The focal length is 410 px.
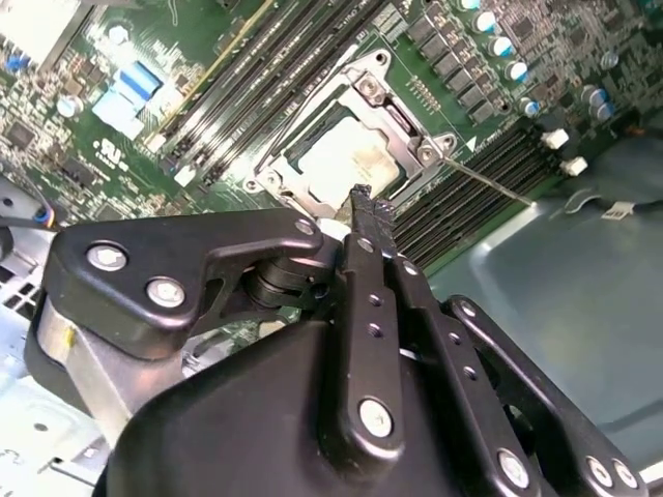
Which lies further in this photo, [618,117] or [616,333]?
[618,117]

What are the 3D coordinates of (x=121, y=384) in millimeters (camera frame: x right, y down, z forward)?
(-33, 22, 65)

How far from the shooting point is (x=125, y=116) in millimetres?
204

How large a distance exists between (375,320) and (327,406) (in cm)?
2.5

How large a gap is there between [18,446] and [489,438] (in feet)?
0.819

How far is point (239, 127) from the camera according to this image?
0.210 metres

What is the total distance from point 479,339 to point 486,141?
14.3 centimetres

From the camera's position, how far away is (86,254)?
6.8 centimetres

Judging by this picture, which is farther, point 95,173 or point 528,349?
point 95,173

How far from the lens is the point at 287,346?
7.8cm

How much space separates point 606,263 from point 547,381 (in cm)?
10.8

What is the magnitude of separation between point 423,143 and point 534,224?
3.20 inches

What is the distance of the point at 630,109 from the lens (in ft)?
0.691

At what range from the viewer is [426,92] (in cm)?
20.5

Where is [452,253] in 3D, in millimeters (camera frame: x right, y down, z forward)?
(75, 4, 251)

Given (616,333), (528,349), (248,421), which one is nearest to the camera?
(248,421)

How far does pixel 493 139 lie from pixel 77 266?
0.681ft

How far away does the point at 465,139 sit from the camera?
21.7cm

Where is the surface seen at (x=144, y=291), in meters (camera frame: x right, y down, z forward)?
(-0.031, 0.007, 0.068)

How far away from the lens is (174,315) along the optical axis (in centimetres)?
6.7

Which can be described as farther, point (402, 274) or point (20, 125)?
point (20, 125)

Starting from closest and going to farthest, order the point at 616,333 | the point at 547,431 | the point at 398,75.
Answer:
1. the point at 547,431
2. the point at 616,333
3. the point at 398,75

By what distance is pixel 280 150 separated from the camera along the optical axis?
0.706ft
